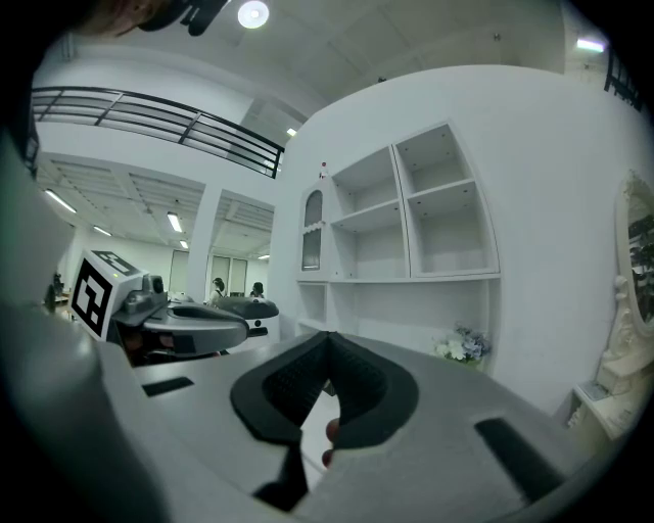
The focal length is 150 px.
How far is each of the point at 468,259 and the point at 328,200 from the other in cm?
79.0

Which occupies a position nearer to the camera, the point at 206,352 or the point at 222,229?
the point at 206,352

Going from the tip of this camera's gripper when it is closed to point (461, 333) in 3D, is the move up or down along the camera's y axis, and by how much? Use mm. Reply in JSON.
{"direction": "down", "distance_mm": 240}

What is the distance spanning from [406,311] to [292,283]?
1164mm

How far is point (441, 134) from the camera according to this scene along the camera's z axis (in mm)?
484

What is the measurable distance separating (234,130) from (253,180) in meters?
1.260

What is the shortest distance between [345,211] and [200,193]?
101.17 inches

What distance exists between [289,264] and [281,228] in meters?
0.572

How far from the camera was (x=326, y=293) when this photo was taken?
794 millimetres

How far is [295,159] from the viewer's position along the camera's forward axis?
79.53 inches

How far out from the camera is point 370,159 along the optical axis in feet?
2.451

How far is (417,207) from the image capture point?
0.608 m

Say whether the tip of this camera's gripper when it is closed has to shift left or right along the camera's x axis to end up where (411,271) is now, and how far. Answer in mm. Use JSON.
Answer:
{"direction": "right", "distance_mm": 305}

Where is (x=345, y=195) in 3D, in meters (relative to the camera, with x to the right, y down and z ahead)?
(0.117, -0.412, 1.002)

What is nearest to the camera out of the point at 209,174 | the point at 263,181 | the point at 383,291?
the point at 383,291

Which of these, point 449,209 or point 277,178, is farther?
point 277,178

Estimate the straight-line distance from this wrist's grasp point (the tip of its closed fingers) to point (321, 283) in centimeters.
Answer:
74.7

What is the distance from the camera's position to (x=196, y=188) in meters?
1.626

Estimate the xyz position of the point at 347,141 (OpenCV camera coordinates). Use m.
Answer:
(0.176, -1.054, 1.214)

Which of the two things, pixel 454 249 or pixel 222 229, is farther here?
pixel 222 229

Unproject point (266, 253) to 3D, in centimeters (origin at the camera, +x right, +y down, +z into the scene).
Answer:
(-199.8, -6.8, 469.1)

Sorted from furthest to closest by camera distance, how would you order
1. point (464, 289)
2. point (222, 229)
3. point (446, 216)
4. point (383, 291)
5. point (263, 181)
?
1. point (222, 229)
2. point (263, 181)
3. point (383, 291)
4. point (446, 216)
5. point (464, 289)

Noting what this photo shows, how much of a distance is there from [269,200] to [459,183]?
2330 mm

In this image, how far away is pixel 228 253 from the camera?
4.757 meters

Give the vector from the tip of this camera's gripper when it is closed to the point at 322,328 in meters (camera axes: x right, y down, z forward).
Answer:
(-0.028, 0.348, 0.693)

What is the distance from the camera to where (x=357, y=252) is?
0.990 m

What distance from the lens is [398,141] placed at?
59.7cm
